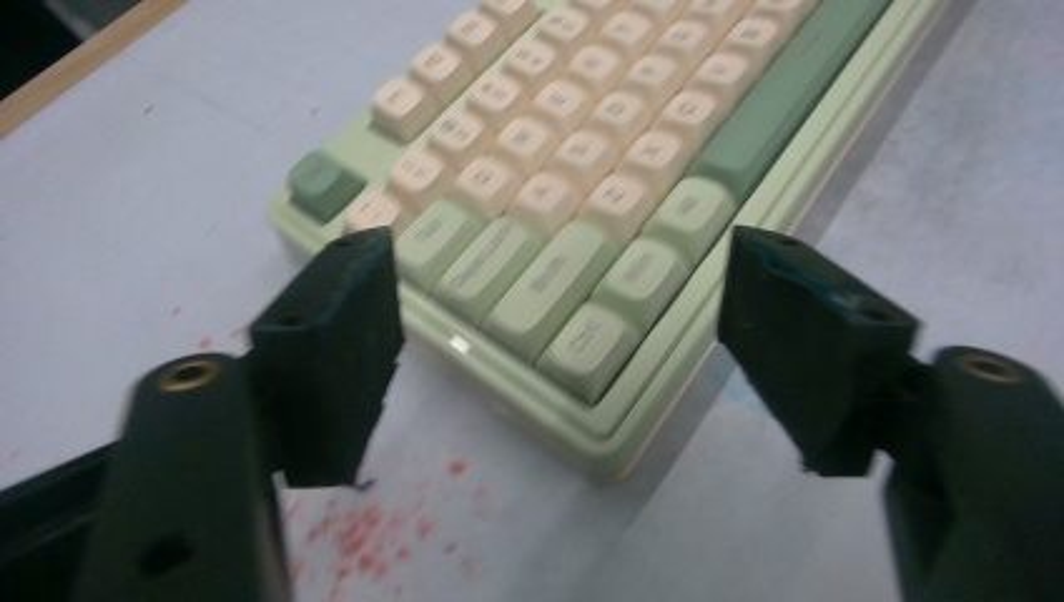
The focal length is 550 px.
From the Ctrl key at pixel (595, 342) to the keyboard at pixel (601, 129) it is seventy-two millimetres.
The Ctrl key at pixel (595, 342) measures sixteen millimetres across.
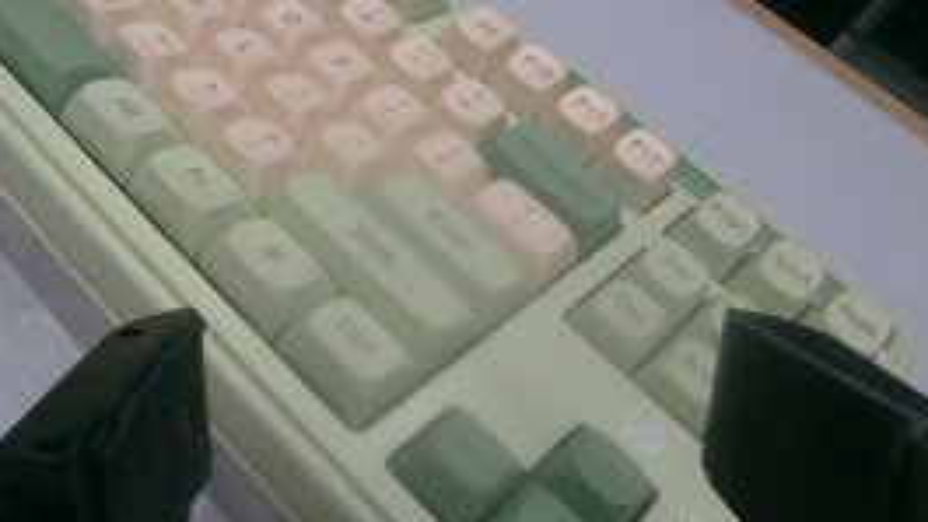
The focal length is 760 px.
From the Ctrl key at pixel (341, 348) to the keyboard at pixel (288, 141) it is fifty-four millimetres.
